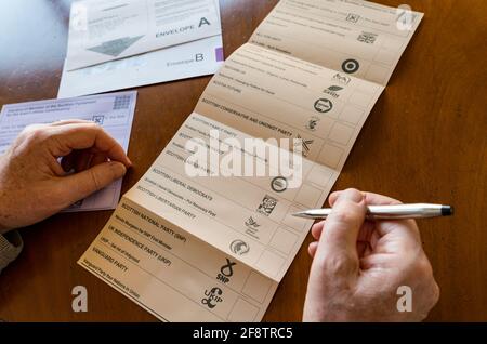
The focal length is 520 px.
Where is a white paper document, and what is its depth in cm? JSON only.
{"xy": [146, 69], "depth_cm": 62.0}
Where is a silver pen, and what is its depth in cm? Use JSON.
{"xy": [389, 211], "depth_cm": 42.3}
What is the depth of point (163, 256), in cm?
48.2
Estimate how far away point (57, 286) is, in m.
0.484
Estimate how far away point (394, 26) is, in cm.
58.9
